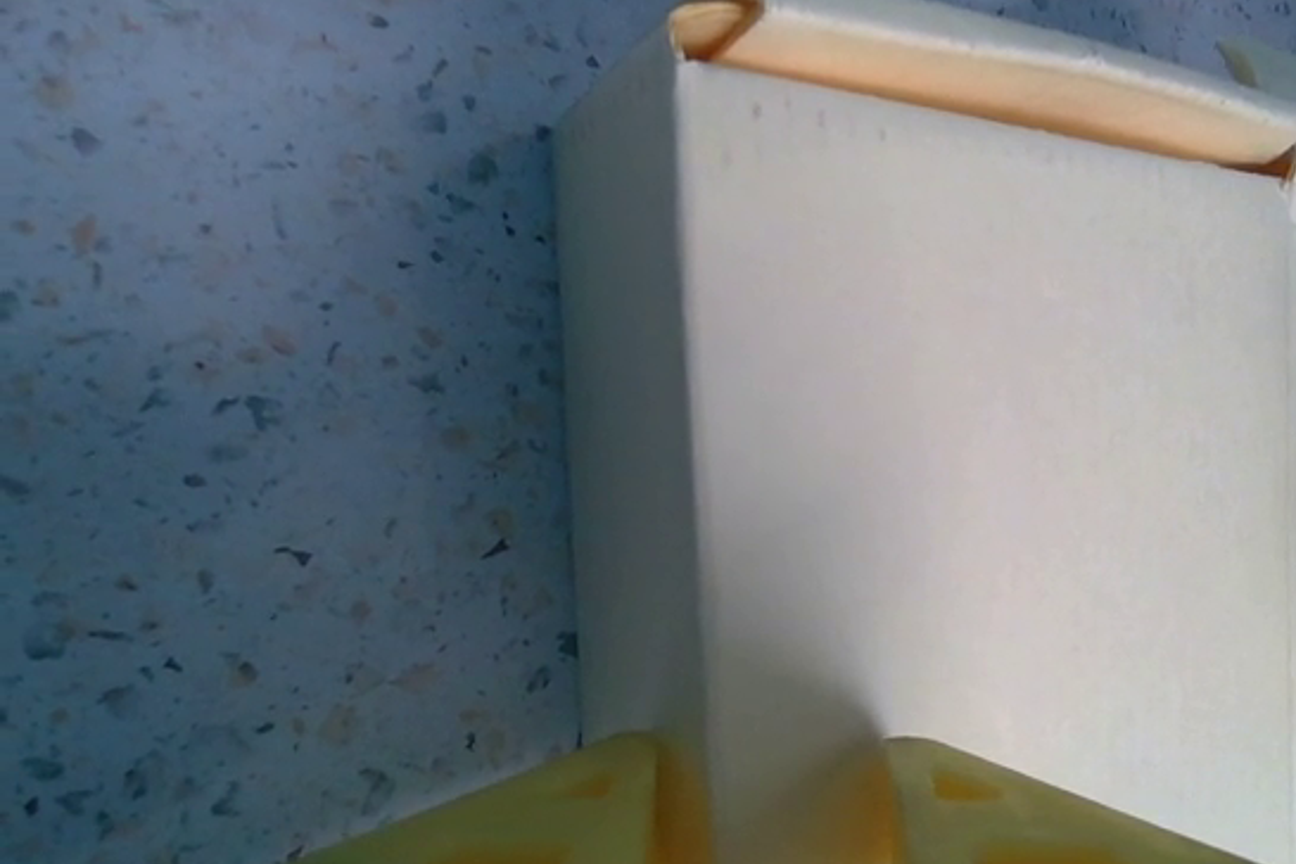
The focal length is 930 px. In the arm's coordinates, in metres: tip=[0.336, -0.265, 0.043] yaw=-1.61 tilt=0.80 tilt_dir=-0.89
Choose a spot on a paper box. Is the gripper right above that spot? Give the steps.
Paper box: at (993, 347)
Where the gripper would land: (772, 786)
Gap right in the picture ≈ 0.023 m
Gap up in the picture ≈ 0.045 m
Picture right, in the arm's axes = (cos(yaw), sin(yaw)) = (cos(-1.61), sin(-1.61)) = (-0.039, -0.999)
Picture up, in the arm's axes = (-sin(yaw), cos(yaw)) = (0.999, -0.039)
Move = gap right × picture right + gap up × picture up = 0.023 × (-0.039, -0.999) + 0.045 × (0.999, -0.039) = (0.044, -0.025) m
Target = tip + move = (0.336, -0.265) + (0.044, -0.025) = (0.380, -0.290) m
Length of the move = √(0.044² + (-0.025)²) = 0.051 m
Lined up (within 0.02 m)? 0.051 ≥ 0.02, so no
